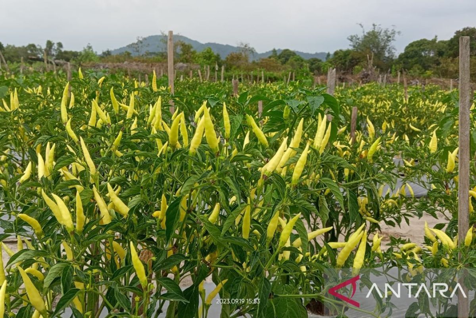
the yellow chili pepper at [138, 266] distance from the chili pepper leaf at [171, 218]: 2.9 in
the chili pepper leaf at [171, 218] depth estimate: 34.8 in
distance from camera to the yellow chili pepper at [138, 266]: 34.2 in
the surface at [460, 259] to the surface at [11, 230] straight line: 29.4 in
distance from camera to the surface at [11, 230]: 40.1 in
lens-to-surface at [464, 193] distance: 47.0 in
